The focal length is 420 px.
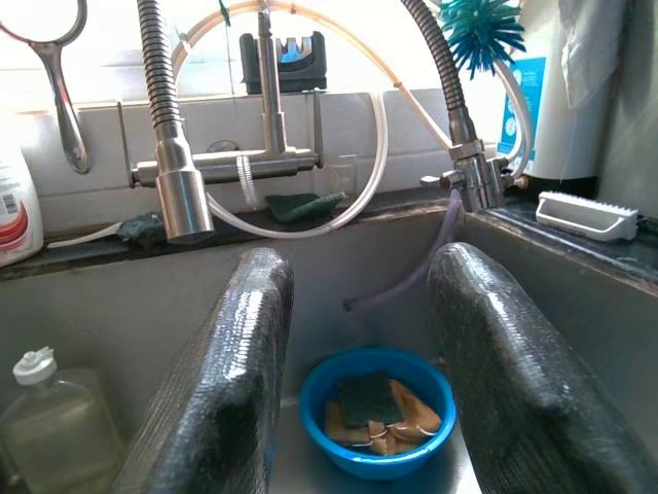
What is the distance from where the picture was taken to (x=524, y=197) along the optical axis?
17.53 inches

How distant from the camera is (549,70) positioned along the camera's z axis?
38.6cm

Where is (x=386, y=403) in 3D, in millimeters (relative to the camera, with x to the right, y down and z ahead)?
(57, 175, 445)

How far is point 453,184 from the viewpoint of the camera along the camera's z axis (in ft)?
0.957

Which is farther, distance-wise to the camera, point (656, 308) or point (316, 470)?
point (316, 470)

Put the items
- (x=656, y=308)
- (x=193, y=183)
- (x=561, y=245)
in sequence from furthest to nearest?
(x=561, y=245) → (x=656, y=308) → (x=193, y=183)

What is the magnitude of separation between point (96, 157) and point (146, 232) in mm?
101

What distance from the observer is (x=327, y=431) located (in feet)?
1.371

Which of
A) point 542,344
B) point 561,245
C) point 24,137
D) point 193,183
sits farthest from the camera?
point 24,137

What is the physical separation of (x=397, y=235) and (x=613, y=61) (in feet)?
0.838

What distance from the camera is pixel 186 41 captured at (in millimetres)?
359

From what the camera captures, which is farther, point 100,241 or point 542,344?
point 100,241

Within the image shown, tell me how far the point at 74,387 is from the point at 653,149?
540mm

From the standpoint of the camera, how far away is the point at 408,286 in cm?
49.2

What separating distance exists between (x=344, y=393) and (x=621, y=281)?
0.293m

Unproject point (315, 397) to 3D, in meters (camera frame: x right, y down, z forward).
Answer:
(-0.020, 0.167, 0.441)

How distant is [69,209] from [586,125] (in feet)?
1.690

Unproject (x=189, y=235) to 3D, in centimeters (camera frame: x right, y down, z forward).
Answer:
(-7.1, -0.4, 20.1)

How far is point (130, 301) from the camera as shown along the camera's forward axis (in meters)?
0.389

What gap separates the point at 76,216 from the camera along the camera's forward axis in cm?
41.4

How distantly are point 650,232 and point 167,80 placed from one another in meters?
0.387

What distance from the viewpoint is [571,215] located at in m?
0.362

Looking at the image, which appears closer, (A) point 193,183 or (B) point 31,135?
(A) point 193,183
